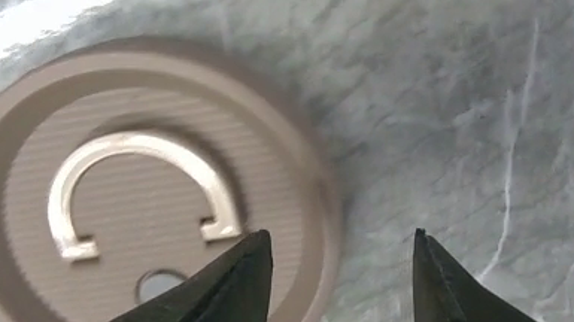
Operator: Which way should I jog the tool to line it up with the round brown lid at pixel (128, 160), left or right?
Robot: left
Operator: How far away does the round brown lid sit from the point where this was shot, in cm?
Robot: approx. 16.6 cm
